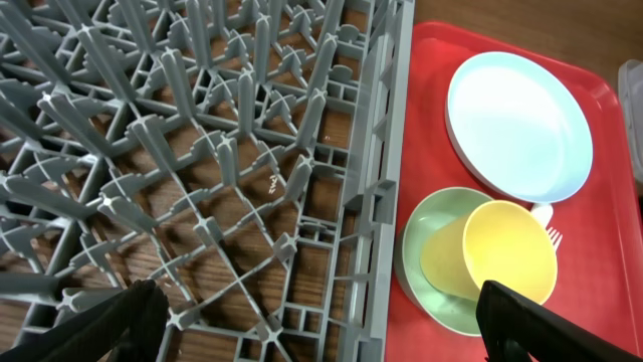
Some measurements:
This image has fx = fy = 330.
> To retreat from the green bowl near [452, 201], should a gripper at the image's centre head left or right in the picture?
left
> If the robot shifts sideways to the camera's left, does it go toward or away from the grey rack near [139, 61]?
toward
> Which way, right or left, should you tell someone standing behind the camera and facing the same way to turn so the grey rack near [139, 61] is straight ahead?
left
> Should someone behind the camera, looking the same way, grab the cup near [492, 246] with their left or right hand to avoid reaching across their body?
right
